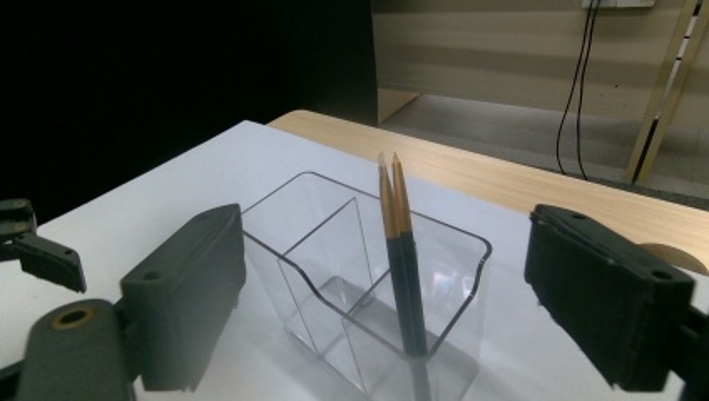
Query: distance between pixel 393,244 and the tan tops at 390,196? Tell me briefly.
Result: Somewhere around 2.5cm.
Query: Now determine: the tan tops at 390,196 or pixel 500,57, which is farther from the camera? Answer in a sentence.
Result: It would be pixel 500,57.
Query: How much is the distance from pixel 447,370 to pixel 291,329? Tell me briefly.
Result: ~11.8cm
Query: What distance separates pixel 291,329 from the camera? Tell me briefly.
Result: About 24.5cm.
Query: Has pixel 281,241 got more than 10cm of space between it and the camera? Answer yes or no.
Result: yes
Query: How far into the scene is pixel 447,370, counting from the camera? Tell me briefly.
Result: About 16.4cm.
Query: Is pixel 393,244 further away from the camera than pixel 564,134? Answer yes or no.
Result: no
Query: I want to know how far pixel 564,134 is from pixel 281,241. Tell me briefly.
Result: roughly 167.2cm
